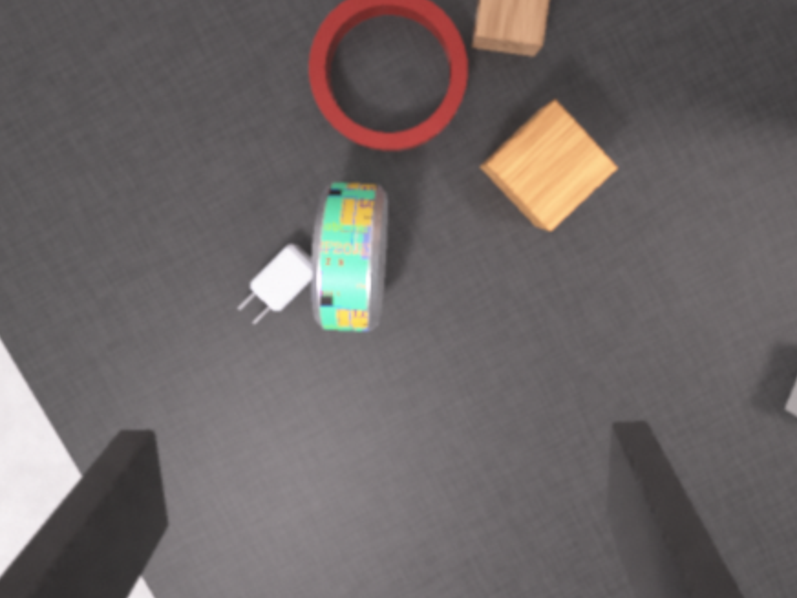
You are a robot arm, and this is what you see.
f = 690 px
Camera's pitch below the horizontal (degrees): 81
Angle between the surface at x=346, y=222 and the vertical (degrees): 58
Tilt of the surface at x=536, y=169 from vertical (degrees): 90
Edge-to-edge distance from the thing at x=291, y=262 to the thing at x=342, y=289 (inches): 0.3
